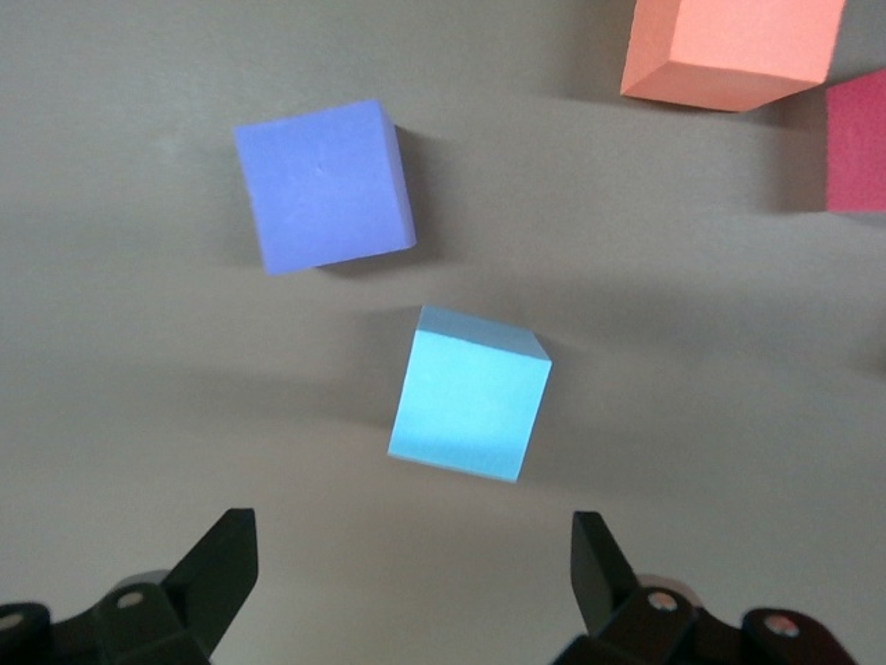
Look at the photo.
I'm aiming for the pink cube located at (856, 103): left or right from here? right
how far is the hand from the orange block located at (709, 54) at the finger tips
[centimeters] 20.6 cm
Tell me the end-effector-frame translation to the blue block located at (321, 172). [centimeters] left 3.9 cm / up 12.3 cm / forward 5.8 cm
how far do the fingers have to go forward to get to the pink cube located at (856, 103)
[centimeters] 9.7 cm
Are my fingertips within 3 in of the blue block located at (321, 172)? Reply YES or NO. NO
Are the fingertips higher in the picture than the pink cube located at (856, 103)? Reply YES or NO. NO
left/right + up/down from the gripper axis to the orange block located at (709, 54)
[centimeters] right 11.0 cm / up 16.6 cm
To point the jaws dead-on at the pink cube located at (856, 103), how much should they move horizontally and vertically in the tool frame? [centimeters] right 19.9 cm / up 16.3 cm
